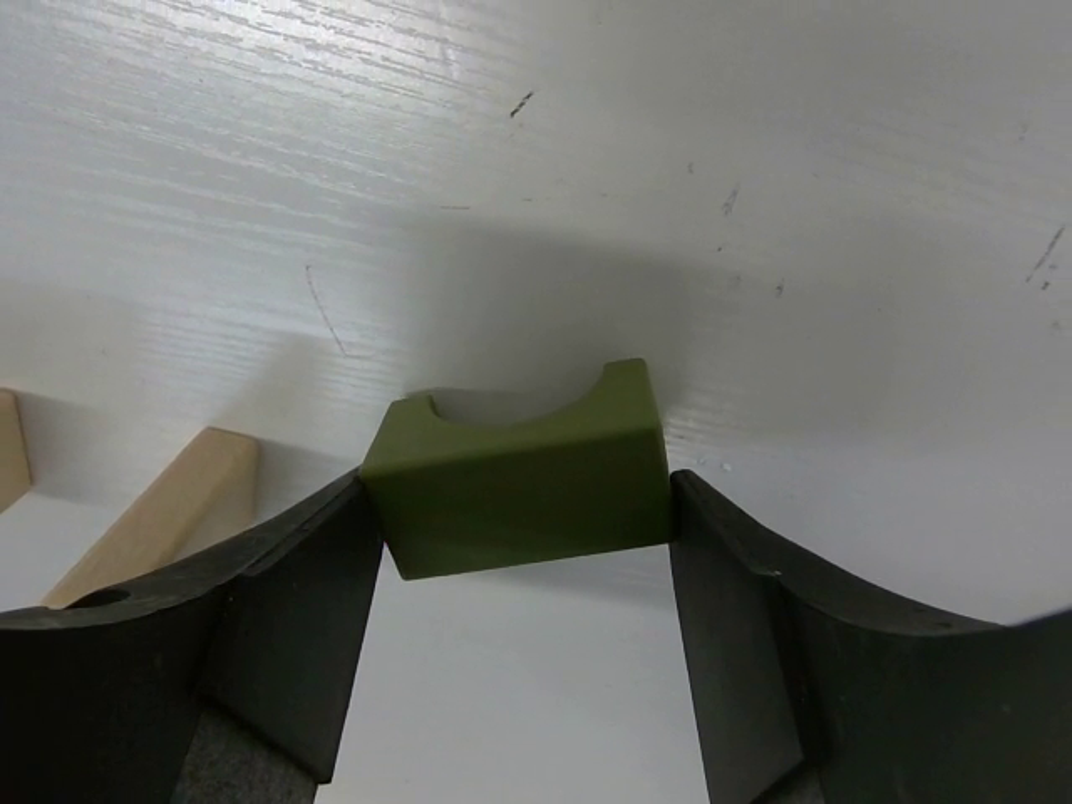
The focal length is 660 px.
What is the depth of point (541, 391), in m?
0.156
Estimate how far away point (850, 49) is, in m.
0.122
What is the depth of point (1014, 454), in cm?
16.4
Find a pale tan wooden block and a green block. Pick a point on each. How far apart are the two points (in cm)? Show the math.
Pale tan wooden block: pixel (12, 448), depth ≈ 16.0 cm
Green block: pixel (566, 484), depth ≈ 13.1 cm
Offset in the image plane ≈ 13.6 cm
Depth offset = 16.0 - 13.1 = 2.9 cm
Straight-line distance = √(offset in the image plane² + depth offset²) = √(13.6² + 2.9²) = 13.9 cm
